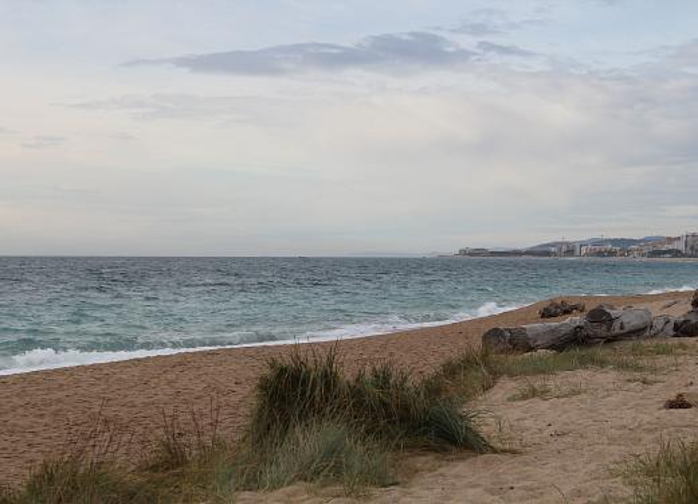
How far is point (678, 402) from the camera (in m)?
7.46
